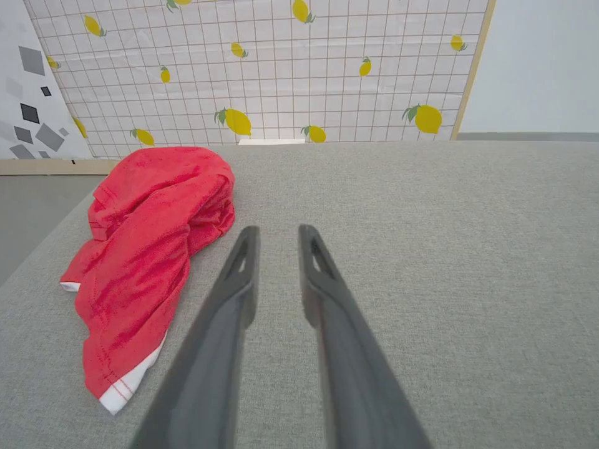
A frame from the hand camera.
<question>Say whether the garment near <149, 249> is located less than 20 centimetres from the camera that shot this. Answer yes or no.</question>
<answer>No.</answer>
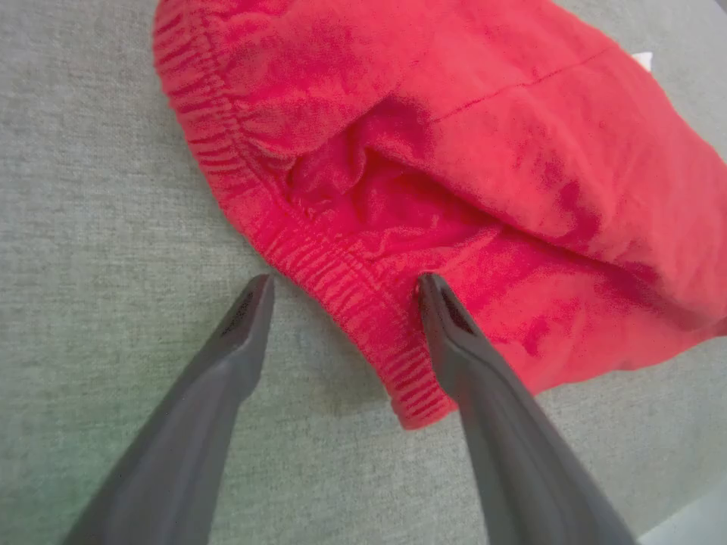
<question>Say whether the garment near <453, 151> is located less than 20 centimetres from the camera that shot this. Answer yes or no.</question>
<answer>Yes.</answer>
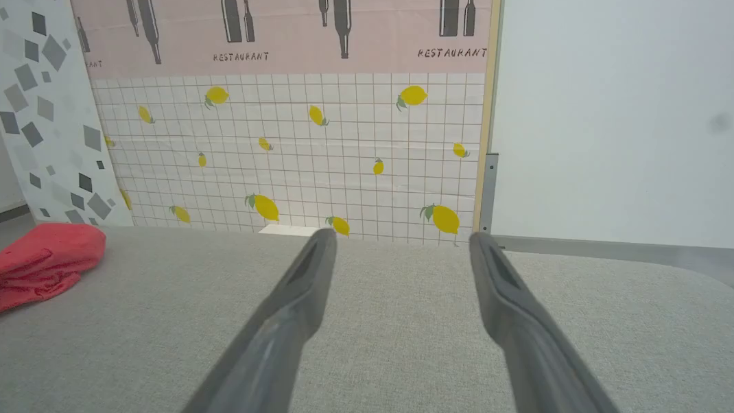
<question>Say whether the garment near <14, 272> is located less than 20 centimetres from the camera that shot this. Answer yes or no.</question>
<answer>No.</answer>
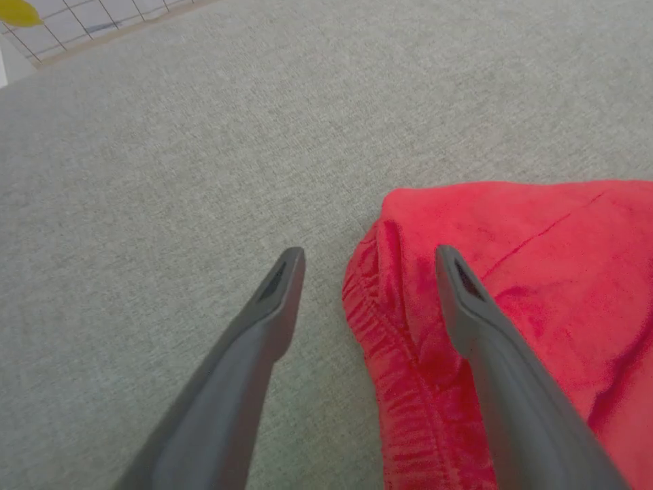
<question>Say whether the point at <509, 167> is located less than 20 centimetres from the camera that shot this. Answer yes or no.</question>
<answer>Yes.</answer>
